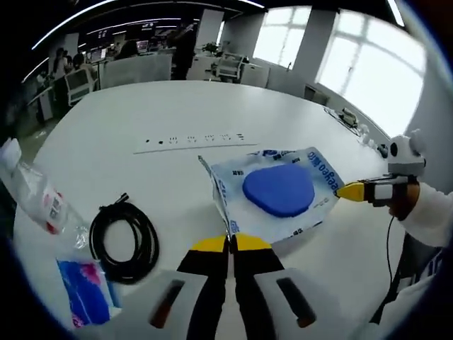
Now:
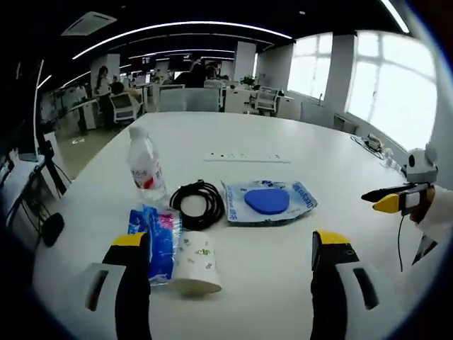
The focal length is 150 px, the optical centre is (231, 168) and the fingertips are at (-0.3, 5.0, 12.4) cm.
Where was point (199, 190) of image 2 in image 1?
[124, 211]
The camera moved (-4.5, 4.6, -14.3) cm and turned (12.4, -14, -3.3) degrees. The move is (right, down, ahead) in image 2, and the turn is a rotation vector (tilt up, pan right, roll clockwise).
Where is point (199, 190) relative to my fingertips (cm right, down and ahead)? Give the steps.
In image 1: (124, 211)
Lens distortion: too large to triangulate
Depth ≈ 33.4 cm
Right of the camera = (x - centre x) · depth / focal length = (199 - 231) · 33.4 / 150 = -7.1 cm
Down from the camera = (y - centre y) · depth / focal length = (190 - 168) · 33.4 / 150 = 4.9 cm
From the fingertips = (right, down, depth) - fingertips = (-7.1, 4.9, 33.4) - (-0.3, 5.0, 12.4) = (-6.8, -0.1, 21.0) cm
Between the fingers? no
